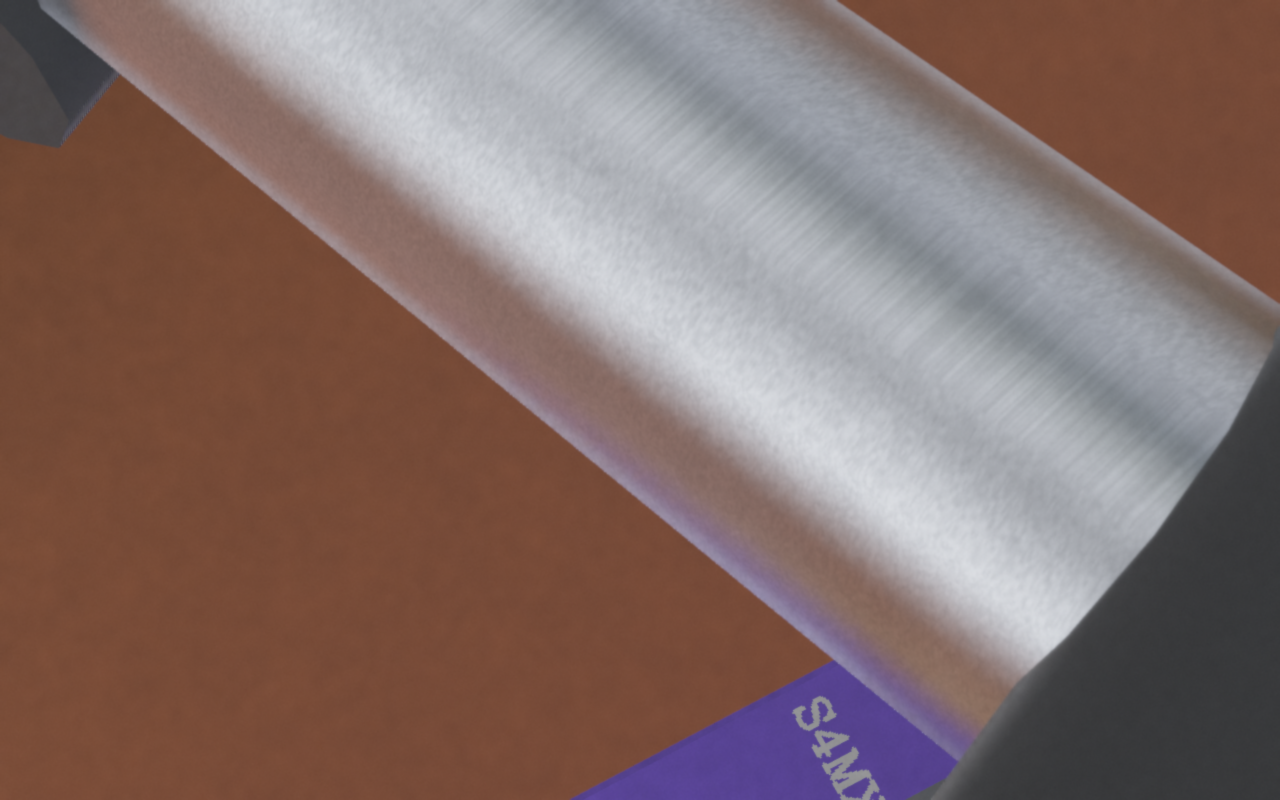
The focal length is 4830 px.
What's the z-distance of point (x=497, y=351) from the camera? About 77.4 cm.
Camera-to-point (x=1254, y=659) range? About 63.9 cm.
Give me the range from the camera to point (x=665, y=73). About 75.2 cm.
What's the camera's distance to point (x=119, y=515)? About 203.0 cm.
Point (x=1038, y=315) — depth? About 70.0 cm.
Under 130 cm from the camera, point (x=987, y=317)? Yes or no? Yes.
